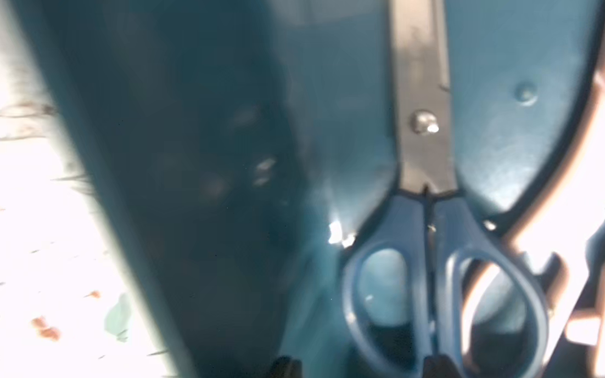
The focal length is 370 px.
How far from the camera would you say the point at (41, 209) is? 183 mm.
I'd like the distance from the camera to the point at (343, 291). 138 mm.
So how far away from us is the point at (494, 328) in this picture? 127 mm.
